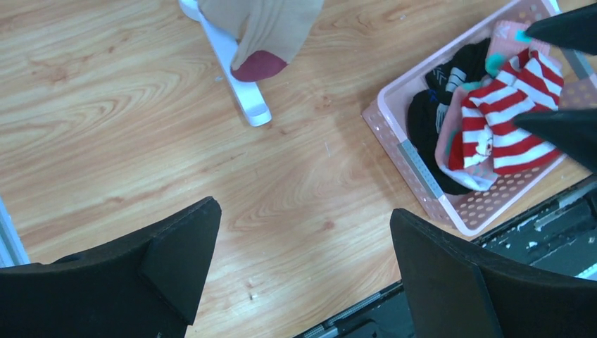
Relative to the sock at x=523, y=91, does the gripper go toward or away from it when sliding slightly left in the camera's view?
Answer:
Away from
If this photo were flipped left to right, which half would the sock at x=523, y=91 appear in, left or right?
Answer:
Left
